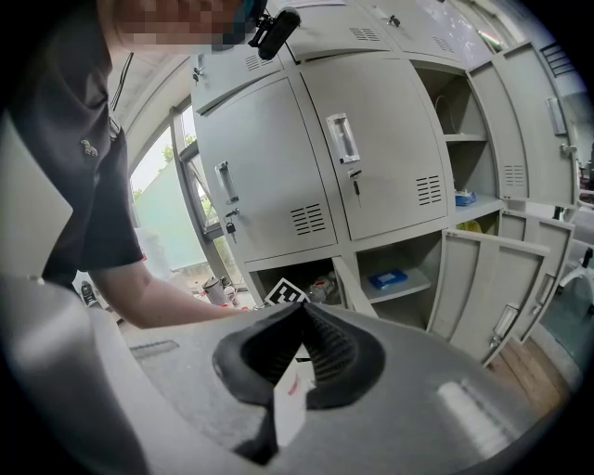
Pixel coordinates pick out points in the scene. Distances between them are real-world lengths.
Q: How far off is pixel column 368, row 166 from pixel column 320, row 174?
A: 104 mm
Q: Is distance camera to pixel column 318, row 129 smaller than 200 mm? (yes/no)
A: no
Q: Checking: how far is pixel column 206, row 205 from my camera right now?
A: 1236 mm
